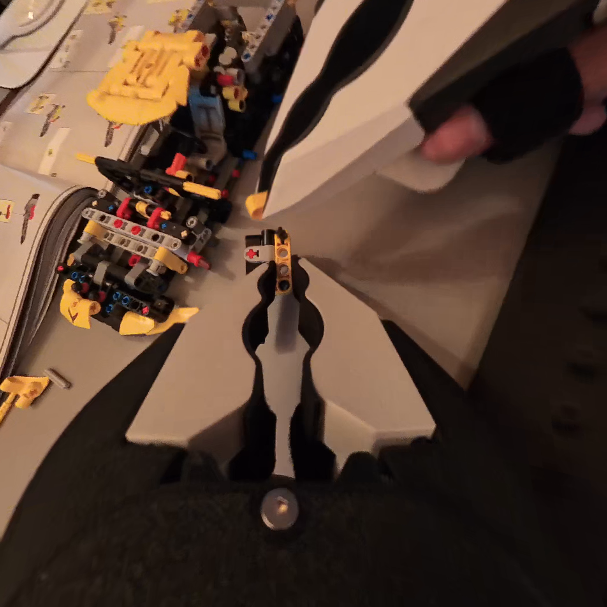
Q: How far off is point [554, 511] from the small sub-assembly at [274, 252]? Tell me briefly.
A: Somewhere around 0.137 m.
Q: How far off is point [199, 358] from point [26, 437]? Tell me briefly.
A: Somewhere around 0.199 m.
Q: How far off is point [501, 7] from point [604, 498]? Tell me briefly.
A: Somewhere around 0.141 m.
